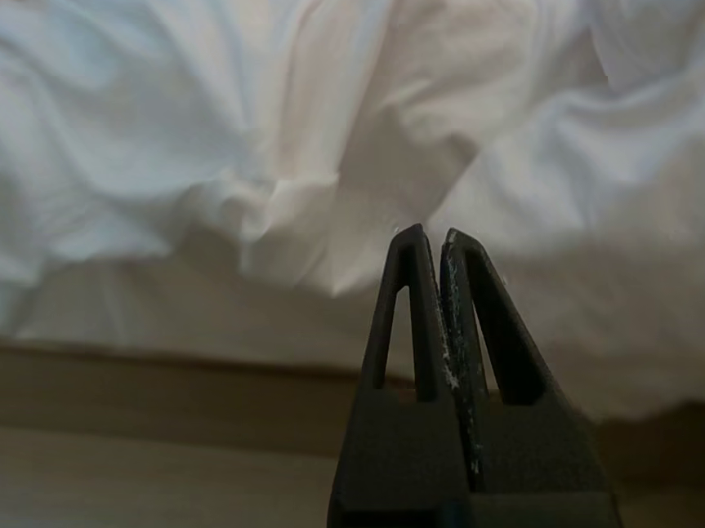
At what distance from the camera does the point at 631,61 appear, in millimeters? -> Around 278 millimeters
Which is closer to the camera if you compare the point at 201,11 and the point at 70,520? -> The point at 201,11
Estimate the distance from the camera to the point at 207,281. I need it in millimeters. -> Around 533 millimeters
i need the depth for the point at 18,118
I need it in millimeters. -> Around 418 millimeters
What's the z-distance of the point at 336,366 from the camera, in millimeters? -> Around 570 millimeters
